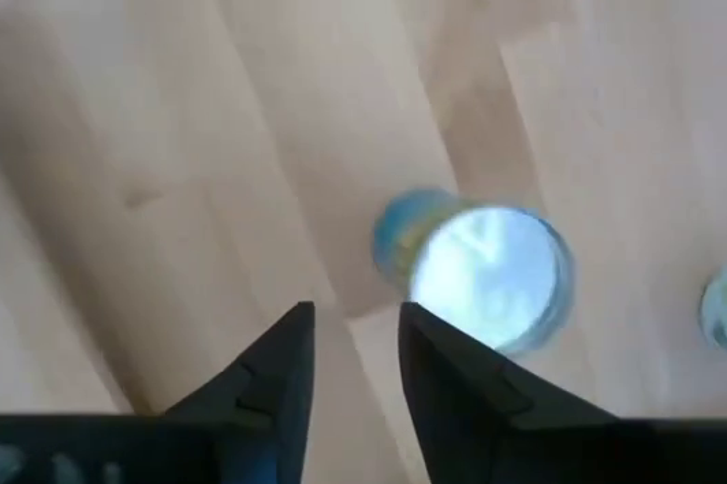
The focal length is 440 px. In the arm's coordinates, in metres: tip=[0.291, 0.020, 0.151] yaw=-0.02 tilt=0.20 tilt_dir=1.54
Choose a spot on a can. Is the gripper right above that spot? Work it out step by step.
Can: pixel (473, 257)
Going straight down, the gripper lands at: (338, 231)
Offset right in the image ≈ 0.050 m
Offset up in the image ≈ 0.002 m
Image right, in the arm's axes = (cos(yaw), sin(yaw)) = (cos(-0.02), sin(-0.02)) = (1.000, -0.020)
Image up, in the arm's axes = (-sin(yaw), cos(yaw)) = (0.020, 1.000)
Move = offset right · image right + offset up · image up = 0.050 · (1.000, -0.020) + 0.002 · (0.020, 1.000) = (0.050, 0.001) m
Target = tip + move = (0.291, 0.020) + (0.050, 0.001) = (0.341, 0.021) m
Distance to move = √(0.050² + 0.001²) = 0.050 m
Lined up (within 0.02 m)? 0.050 ≥ 0.02, so no
